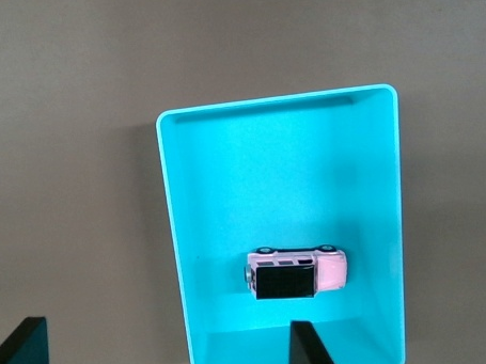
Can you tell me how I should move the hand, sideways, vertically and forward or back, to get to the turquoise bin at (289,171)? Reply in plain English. 12.9 centimeters to the right, 2.7 centimeters up and 36.2 centimeters forward, gripper frame.
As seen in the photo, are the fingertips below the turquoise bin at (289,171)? Yes.
